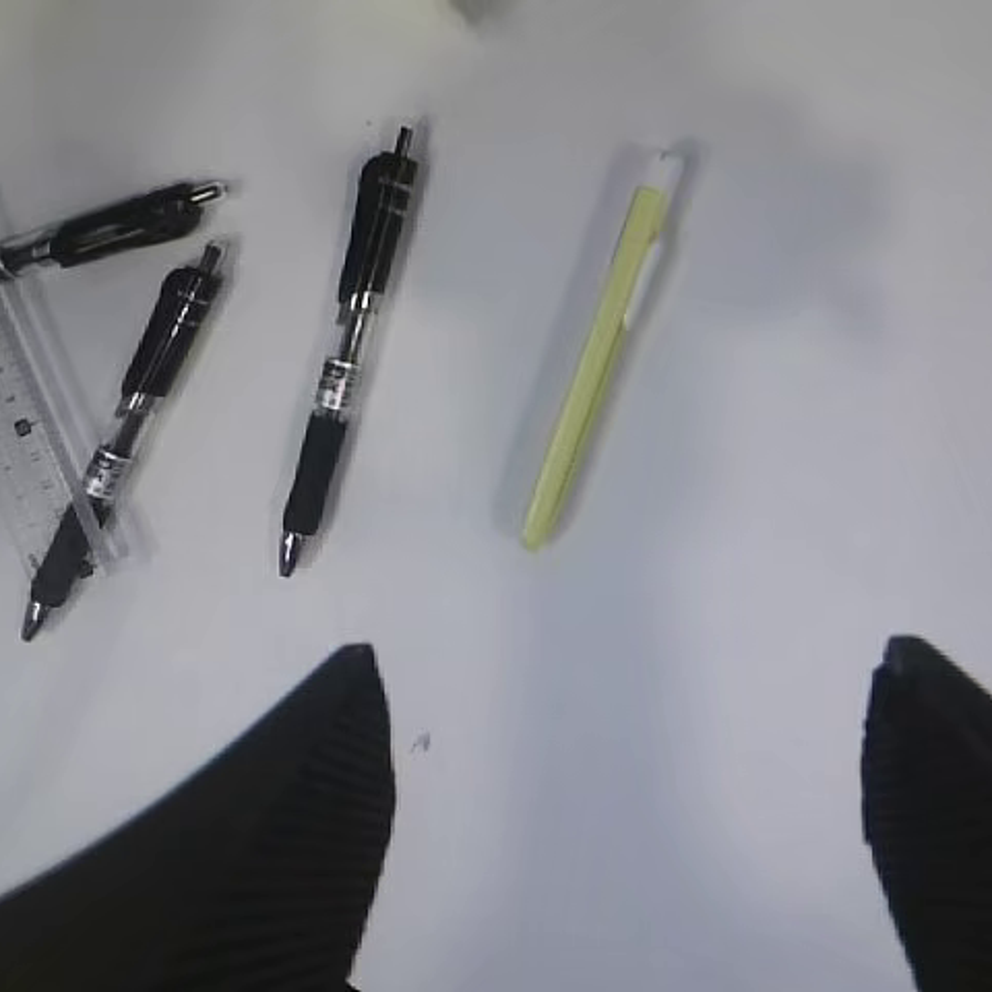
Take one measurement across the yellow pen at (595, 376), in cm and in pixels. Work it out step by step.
Real size ≈ 12.7 cm
Endpoints: (538, 549), (671, 153)
Size in pixels = √((671 − 538)² + (549 − 153)²) = 418 px
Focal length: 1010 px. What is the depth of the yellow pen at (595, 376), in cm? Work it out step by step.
Depth = focal length × real size / size in pixels = 1010 × 12.7 / 418 = 30.7 cm
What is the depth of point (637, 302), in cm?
30.7
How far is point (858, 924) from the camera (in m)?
0.321
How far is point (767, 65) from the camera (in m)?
0.304
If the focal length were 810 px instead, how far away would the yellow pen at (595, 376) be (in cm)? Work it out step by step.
Depth = focal length × real size / size in pixels = 810 × 12.7 / 418 = 24.6 cm
